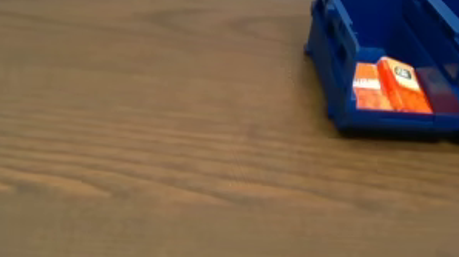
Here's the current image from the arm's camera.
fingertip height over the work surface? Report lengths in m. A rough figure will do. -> Approximately 0.17m.
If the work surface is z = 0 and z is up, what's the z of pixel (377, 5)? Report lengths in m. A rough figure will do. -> Approximately 0.06m.
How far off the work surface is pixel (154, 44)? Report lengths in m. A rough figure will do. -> Approximately 0.00m.
